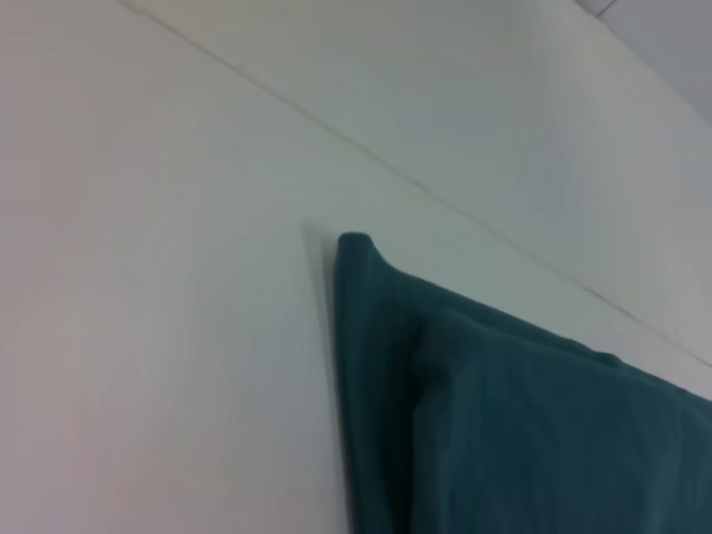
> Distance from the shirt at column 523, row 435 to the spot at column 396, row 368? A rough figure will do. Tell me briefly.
~2 inches
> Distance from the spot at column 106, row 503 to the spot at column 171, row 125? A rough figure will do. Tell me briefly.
~6 inches
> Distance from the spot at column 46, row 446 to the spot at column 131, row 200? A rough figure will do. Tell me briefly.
~3 inches
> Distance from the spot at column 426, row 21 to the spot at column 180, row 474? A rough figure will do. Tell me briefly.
~16 inches
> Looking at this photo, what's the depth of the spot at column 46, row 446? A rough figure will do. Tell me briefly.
Roughly 6 inches.
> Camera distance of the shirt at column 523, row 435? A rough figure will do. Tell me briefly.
Estimated at 10 inches.
